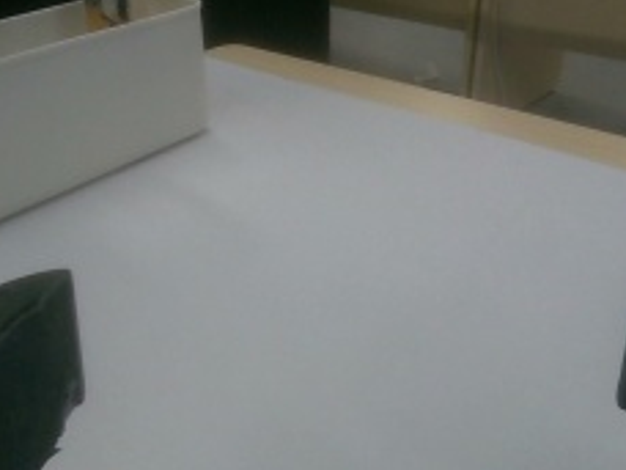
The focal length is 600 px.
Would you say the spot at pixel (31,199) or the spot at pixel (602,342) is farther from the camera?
The spot at pixel (31,199).
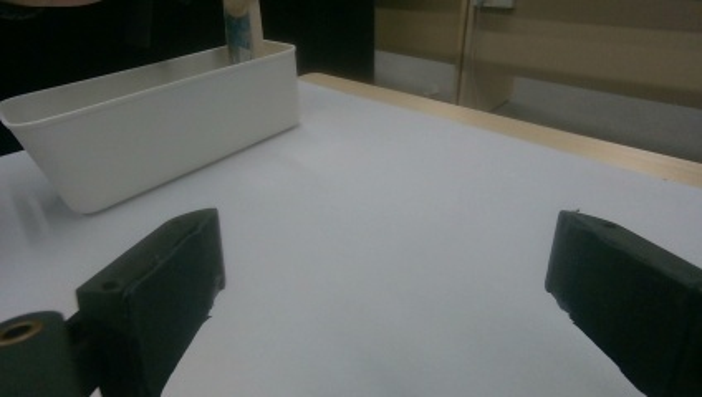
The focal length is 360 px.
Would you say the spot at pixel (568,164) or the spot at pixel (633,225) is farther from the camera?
The spot at pixel (568,164).
